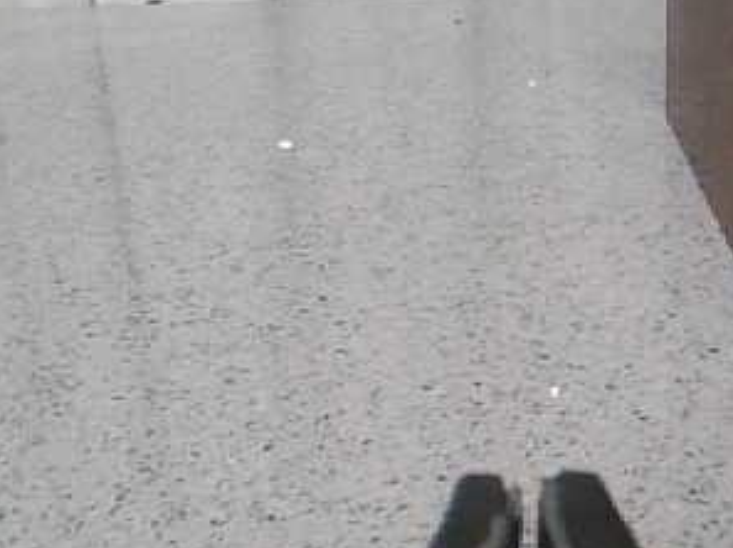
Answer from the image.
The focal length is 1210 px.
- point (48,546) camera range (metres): 0.28
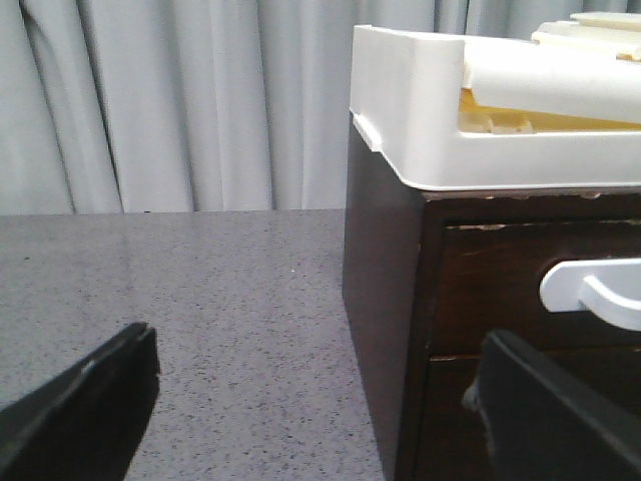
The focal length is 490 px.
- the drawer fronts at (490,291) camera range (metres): 0.26
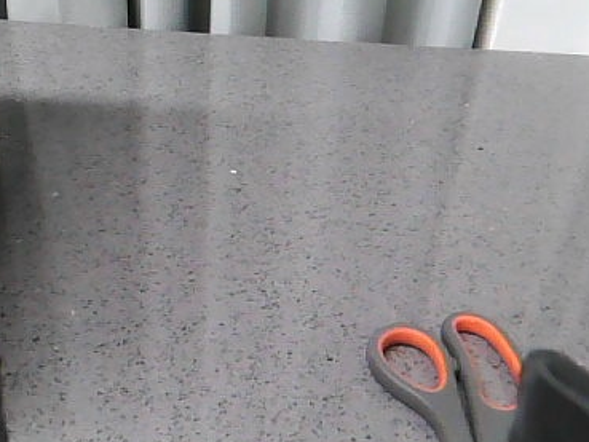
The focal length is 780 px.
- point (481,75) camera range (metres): 0.70
